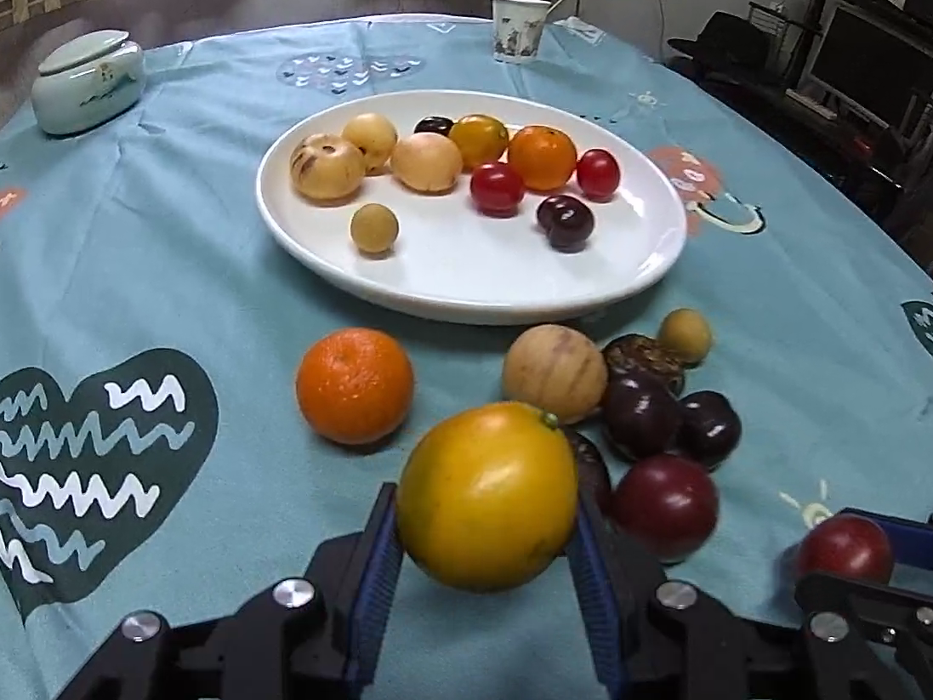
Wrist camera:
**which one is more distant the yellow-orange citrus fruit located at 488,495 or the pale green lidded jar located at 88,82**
The farther one is the pale green lidded jar.

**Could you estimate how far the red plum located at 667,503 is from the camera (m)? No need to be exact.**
0.16 m from the camera.

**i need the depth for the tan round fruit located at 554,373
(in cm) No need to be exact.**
20 cm from the camera.

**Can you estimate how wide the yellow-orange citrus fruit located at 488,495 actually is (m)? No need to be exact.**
That'd be about 0.04 m.

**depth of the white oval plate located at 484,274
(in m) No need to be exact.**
The camera is 0.27 m from the white oval plate located at 484,274.

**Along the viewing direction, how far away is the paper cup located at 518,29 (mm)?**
Roughly 533 mm from the viewpoint.

